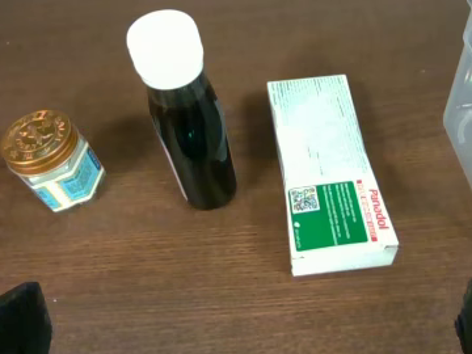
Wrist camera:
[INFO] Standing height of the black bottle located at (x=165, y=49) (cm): 11.1
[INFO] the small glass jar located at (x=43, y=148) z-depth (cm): 22.4
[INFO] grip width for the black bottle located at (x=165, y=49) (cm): 3.2
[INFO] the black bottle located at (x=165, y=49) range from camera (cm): 17.3
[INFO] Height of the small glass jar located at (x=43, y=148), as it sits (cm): 5.2
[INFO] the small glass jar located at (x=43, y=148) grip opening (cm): 3.8
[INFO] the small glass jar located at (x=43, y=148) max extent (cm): 5.8
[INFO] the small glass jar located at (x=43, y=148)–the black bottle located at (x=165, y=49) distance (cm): 10.0
